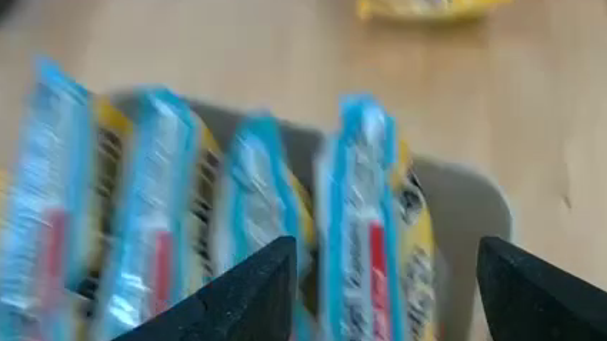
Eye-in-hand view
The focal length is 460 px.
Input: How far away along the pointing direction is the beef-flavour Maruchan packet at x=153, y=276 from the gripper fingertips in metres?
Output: Roughly 0.021 m.
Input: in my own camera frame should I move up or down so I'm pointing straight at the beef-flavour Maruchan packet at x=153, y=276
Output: Down.
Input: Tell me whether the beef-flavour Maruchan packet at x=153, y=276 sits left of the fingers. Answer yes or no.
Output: Yes.
